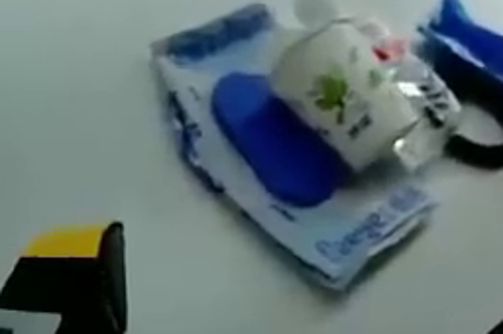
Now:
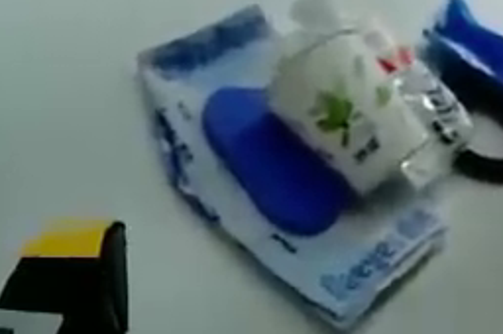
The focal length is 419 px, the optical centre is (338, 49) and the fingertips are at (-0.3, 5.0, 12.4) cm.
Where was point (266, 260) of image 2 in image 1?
[267, 226]
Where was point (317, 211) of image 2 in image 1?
[314, 185]
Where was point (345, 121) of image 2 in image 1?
[341, 100]
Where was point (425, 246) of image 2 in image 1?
[414, 220]
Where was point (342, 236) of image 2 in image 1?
[337, 207]
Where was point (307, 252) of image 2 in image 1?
[305, 220]
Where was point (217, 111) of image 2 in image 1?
[224, 94]
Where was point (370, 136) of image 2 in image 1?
[363, 114]
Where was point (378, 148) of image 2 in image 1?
[370, 124]
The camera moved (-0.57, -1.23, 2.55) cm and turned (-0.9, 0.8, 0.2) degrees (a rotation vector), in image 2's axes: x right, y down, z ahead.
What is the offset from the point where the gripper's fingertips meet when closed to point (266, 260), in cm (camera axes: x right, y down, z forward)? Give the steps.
In image 1: (267, 226)
Lens distortion: too large to triangulate
Depth by eye ~ 19.4 cm
Right of the camera ~ -3.7 cm
Down from the camera ~ 10.9 cm
Offset = (right, down, depth) - fingertips = (-3.7, 10.9, 19.4) - (-0.3, 5.0, 12.4) = (-3.4, 5.9, 7.0) cm
Would closing now pinch that exact spot? no
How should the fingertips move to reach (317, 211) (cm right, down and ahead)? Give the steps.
In image 1: (314, 185)
Lens distortion: too large to triangulate
Depth by eye ~ 23.0 cm
Right of the camera ~ -1.2 cm
Down from the camera ~ 9.4 cm
Offset = (right, down, depth) - fingertips = (-1.2, 9.4, 23.0) - (-0.3, 5.0, 12.4) = (-0.9, 4.4, 10.6) cm
Would closing now pinch that exact spot? no
